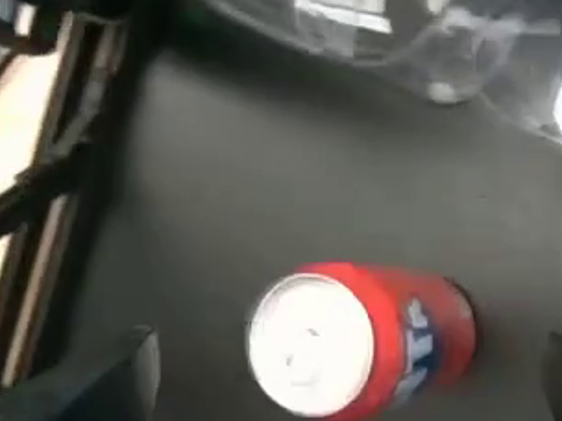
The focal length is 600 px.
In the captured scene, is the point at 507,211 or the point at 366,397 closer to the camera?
the point at 366,397

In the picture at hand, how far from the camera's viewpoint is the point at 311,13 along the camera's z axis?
391 mm

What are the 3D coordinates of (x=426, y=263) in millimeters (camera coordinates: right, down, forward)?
(82, 30, 333)

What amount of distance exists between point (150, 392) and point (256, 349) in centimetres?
13.9

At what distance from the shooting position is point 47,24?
0.282 metres

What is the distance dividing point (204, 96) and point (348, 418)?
0.275m

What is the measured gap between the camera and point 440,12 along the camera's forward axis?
1.129 feet

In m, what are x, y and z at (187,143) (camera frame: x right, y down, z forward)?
(-0.067, -0.048, 0.438)

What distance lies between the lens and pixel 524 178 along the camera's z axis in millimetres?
310

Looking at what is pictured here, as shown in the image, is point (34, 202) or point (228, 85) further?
point (34, 202)

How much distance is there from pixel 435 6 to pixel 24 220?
1.102 ft

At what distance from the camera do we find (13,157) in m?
0.520

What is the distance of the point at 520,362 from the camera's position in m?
0.301

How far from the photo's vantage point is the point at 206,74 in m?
0.435

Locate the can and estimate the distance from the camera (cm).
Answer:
(361, 342), 21.9 cm

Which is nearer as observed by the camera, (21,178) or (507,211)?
(507,211)

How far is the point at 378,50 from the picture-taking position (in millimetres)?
363

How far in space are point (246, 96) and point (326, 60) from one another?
6.3cm
